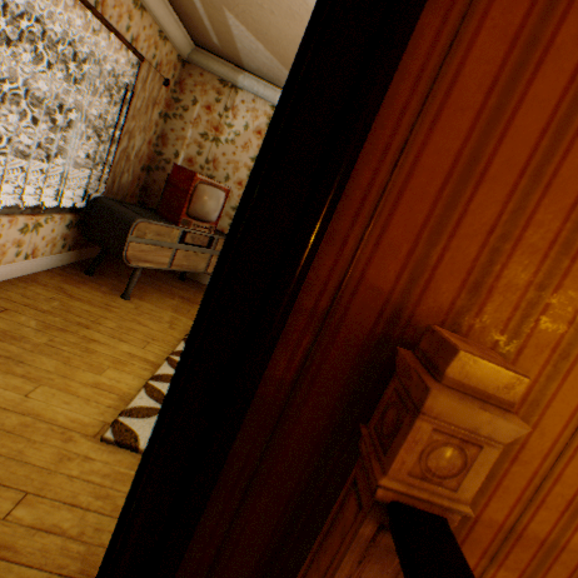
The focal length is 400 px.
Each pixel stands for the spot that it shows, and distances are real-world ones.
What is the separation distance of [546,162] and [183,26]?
5.71 m

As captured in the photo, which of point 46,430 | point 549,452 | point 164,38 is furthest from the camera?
point 164,38

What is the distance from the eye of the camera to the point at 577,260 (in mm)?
970

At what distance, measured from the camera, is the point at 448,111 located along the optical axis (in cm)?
91

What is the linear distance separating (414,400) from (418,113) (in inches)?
25.2

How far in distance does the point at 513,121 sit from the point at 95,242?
4698mm

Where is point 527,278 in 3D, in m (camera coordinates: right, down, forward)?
(0.61, -0.02, 0.98)

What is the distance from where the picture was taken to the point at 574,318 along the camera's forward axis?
1.00m

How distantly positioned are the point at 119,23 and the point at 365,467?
4896mm

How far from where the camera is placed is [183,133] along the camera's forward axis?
21.0 ft

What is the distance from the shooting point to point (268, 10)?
12.5 feet

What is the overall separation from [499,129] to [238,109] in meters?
5.99

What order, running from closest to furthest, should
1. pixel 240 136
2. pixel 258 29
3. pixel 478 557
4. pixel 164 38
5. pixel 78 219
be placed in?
pixel 478 557 < pixel 258 29 < pixel 78 219 < pixel 164 38 < pixel 240 136

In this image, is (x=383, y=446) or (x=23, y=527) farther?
(x=23, y=527)

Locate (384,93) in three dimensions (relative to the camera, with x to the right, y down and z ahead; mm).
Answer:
(196, -388, 817)

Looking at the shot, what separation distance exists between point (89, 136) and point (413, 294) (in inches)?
185

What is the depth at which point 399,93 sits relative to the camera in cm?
91

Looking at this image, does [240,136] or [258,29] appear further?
[240,136]

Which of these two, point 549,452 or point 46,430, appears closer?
point 549,452

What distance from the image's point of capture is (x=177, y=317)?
16.1 ft

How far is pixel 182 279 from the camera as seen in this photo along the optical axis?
6.46 meters

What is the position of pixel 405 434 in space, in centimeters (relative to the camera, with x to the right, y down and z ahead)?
(24, 29, 76)

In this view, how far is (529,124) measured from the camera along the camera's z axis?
0.91 m
